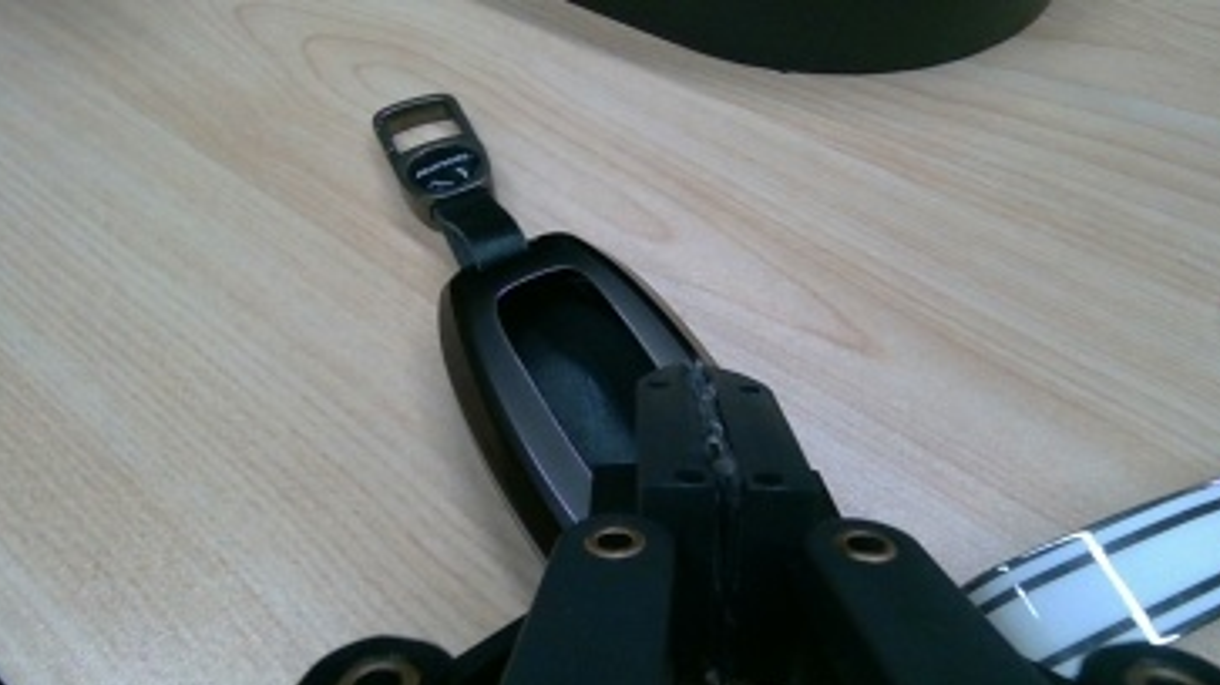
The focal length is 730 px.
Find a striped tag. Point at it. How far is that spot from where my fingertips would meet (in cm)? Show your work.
Where the fingertips would meet: at (695, 445), depth: about 11.2 cm
Striped tag: at (1161, 555), depth: about 9.7 cm
Forward = object depth - fingertip depth = 9.7 - 11.2 = -1.5 cm
Right of the fingertips: about 6.1 cm
Down from the fingertips: about 1.4 cm
Total distance = sqrt(forward^2 + right^2 + down^2) = sqrt((-1.5)^2 + 6.1^2 + 1.4^2) = 6.4 cm
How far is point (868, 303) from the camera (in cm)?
14.7
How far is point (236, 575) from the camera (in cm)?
11.8
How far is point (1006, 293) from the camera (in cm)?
14.8
